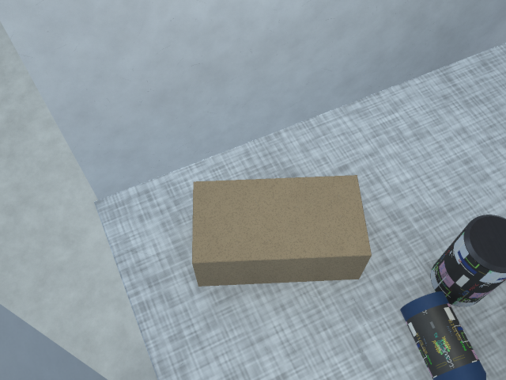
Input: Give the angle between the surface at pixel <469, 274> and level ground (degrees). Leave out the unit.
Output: 90
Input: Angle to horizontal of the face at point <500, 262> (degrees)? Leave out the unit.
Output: 1
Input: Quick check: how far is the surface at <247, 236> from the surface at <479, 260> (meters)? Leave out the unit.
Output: 0.245
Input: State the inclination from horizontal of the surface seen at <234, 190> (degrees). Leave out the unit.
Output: 0
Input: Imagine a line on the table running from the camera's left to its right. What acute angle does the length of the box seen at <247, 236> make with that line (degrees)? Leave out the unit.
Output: 3
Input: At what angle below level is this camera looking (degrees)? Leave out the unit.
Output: 60
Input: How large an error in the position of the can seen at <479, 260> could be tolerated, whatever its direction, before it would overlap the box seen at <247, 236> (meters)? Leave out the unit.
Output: 0.088
